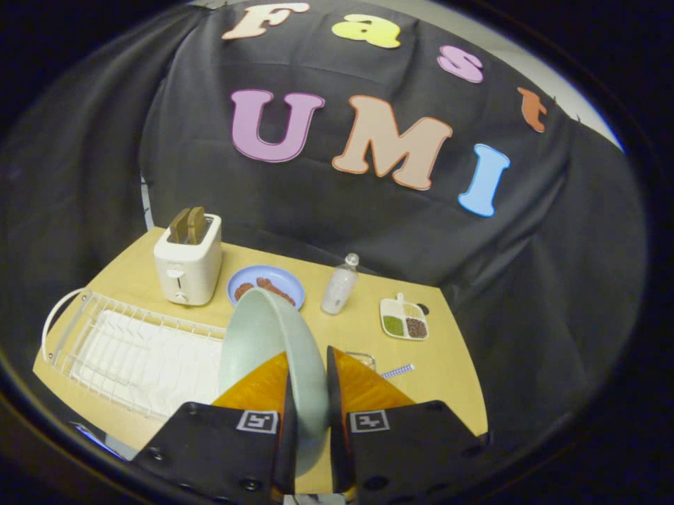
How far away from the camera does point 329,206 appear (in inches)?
31.54

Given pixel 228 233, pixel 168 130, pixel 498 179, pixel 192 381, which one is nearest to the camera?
pixel 192 381

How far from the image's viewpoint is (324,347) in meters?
0.50

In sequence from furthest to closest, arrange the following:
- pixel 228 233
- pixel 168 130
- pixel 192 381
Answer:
pixel 228 233 → pixel 168 130 → pixel 192 381

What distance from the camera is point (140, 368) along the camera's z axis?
0.26 m

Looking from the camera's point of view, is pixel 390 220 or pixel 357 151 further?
pixel 390 220

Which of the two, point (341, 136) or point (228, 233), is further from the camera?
point (228, 233)

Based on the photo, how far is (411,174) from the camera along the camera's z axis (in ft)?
2.36

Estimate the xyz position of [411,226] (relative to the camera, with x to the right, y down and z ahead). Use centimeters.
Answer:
(27.6, -11.2, 81.4)

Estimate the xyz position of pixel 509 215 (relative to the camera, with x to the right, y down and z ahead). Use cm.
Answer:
(69.0, -17.5, 71.4)

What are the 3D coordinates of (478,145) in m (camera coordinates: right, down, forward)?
(0.526, -0.450, 0.631)

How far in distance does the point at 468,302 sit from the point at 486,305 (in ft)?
0.42

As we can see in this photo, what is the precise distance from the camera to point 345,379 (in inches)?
3.90

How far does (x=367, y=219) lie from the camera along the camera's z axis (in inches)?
32.27

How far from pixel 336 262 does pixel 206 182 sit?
630mm

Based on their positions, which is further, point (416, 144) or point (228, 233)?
point (228, 233)

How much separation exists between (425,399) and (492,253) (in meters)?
0.72

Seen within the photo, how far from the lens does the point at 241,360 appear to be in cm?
21.4

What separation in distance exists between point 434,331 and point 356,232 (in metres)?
0.48

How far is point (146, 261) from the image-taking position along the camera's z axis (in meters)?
0.54

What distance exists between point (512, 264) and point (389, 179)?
2.376ft

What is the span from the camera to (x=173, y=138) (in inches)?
22.91

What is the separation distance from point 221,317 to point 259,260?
27.9 centimetres
